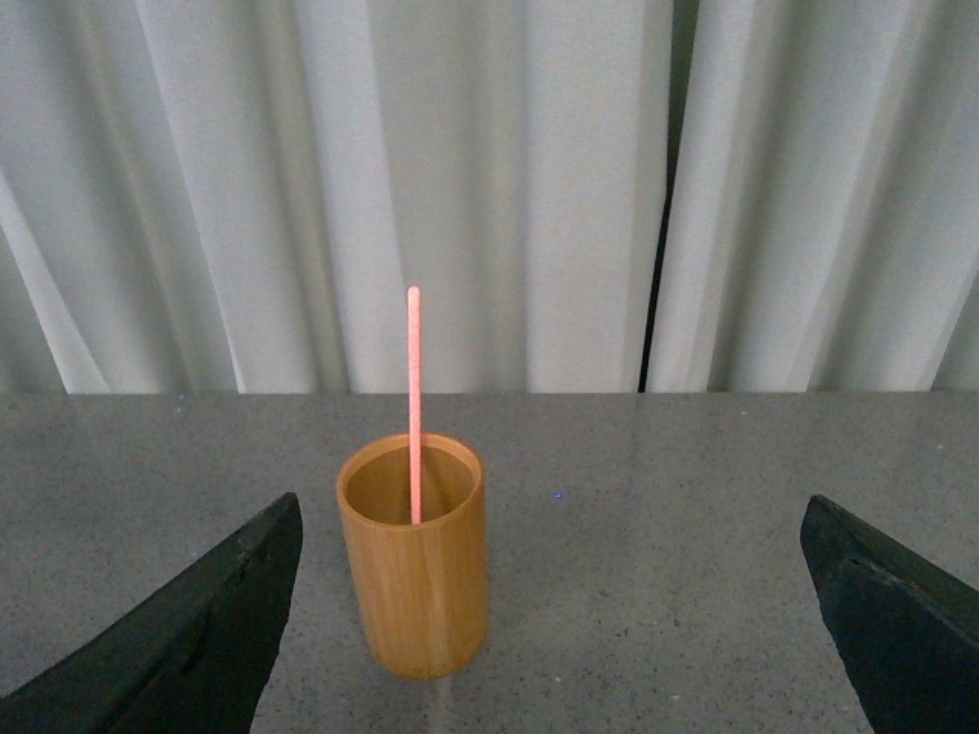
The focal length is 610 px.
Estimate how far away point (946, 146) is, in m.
0.545
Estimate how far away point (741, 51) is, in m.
0.475
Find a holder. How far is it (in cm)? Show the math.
Position in the image: (415, 555)
Edge pixels: (349, 558), (485, 554)
Size in the image = √((485 - 349)² + (558 - 554)²) = 136 px
Actual size ≈ 7.5 cm
Depth = focal length × actual size / size in the image = 610 × 7.5 / 136 = 33.6 cm
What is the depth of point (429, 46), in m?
0.484
